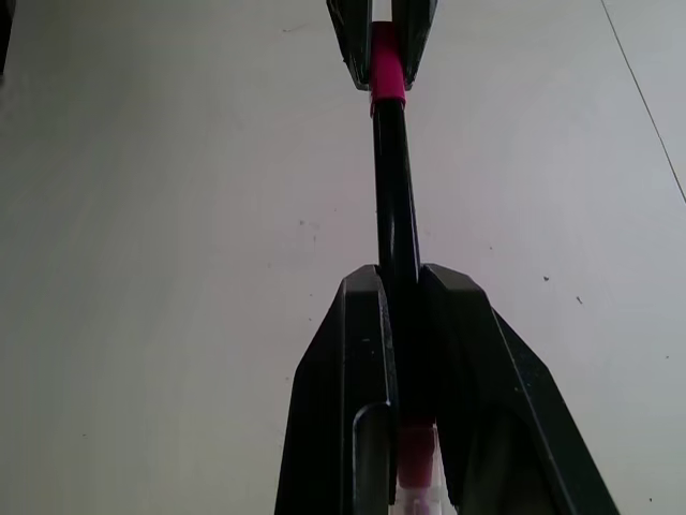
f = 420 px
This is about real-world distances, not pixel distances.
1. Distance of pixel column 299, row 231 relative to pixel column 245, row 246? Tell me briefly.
Roughly 1 inch in a straight line.
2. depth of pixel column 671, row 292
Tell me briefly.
9 inches, roughly.
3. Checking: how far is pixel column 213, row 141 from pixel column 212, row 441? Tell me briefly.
Estimated: 5 inches.
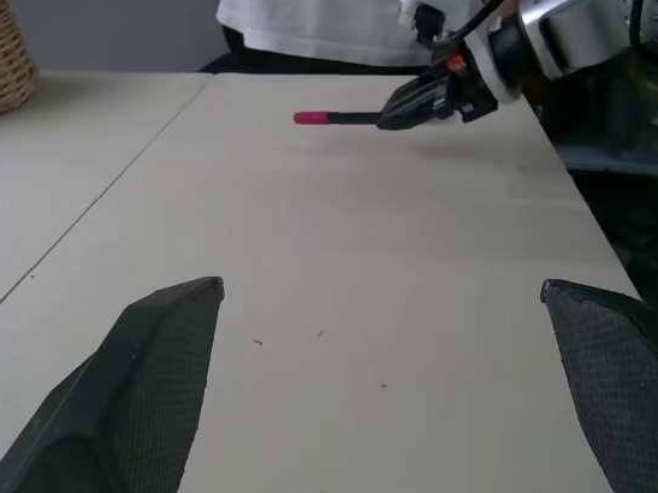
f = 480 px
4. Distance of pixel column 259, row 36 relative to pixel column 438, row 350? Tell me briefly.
Roughly 22 inches in a straight line.
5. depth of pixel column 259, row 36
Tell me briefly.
26 inches, roughly.
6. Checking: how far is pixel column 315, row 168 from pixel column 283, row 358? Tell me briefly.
Estimated: 8 inches.
